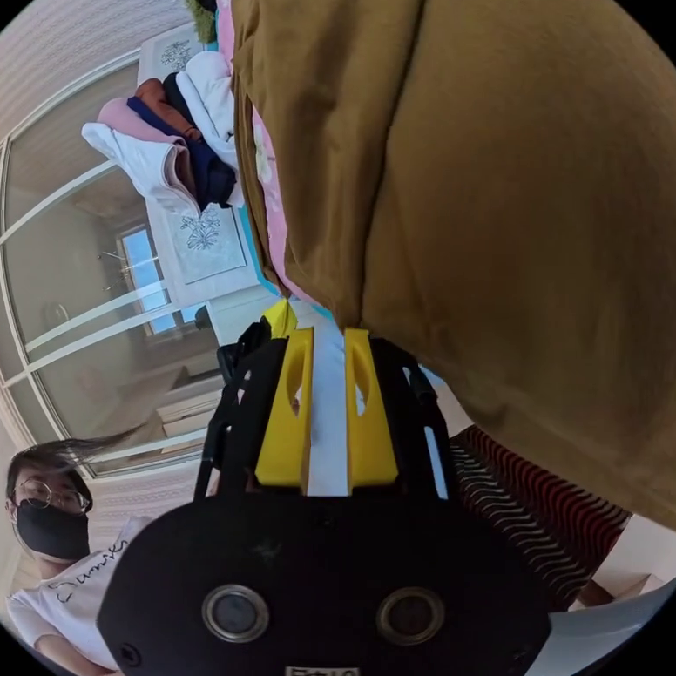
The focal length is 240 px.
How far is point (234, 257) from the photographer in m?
1.072

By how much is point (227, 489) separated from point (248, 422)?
22 millimetres

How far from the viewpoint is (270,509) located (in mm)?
47

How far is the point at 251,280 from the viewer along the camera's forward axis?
3.715 feet

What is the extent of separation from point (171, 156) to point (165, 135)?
0.211 feet

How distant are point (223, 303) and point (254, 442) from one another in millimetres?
1359

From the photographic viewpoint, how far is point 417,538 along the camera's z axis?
0.042 m

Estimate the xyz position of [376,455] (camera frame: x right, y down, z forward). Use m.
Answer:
(0.011, 0.034, 0.066)

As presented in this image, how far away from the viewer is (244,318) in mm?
1324

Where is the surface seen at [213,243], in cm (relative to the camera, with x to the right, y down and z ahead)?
(-58.8, -44.9, 102.0)

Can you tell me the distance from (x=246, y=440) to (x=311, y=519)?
0.104ft

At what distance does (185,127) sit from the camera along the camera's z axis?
0.310m

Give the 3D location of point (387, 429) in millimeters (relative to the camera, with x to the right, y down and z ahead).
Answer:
(16, 29, 73)

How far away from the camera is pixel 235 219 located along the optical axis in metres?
1.005

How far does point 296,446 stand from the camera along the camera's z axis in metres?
0.067

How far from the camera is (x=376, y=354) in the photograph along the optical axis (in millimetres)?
101

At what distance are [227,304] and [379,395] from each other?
135.7cm
